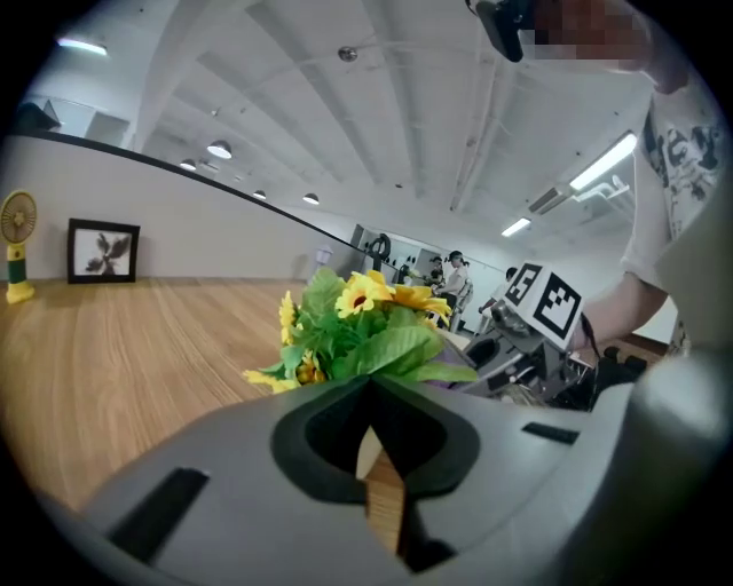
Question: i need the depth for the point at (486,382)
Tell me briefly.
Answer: Seen from the camera, the point at (486,382) lies at a depth of 152 mm.

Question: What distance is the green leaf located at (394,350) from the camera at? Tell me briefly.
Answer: The range from the camera to the green leaf located at (394,350) is 116 mm.

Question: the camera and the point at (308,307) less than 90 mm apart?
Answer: No

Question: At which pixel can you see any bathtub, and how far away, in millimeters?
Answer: I can't spot any bathtub.

